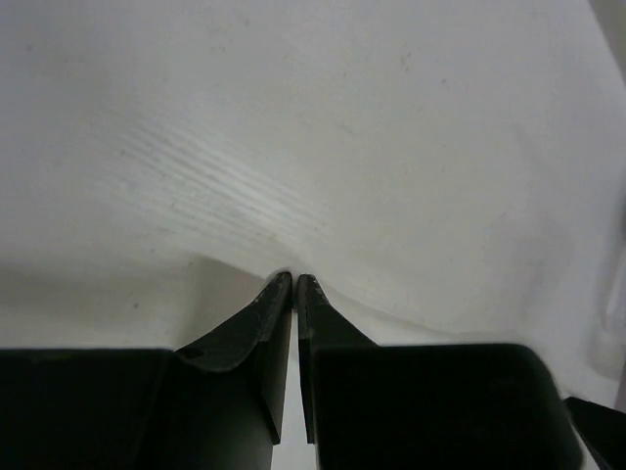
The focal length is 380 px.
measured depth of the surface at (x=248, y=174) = 19 cm.
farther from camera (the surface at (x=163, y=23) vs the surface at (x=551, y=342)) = The surface at (x=551, y=342).
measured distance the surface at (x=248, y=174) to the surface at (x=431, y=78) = 15 cm.
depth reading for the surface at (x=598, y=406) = 30 cm.
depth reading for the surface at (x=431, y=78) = 26 cm.
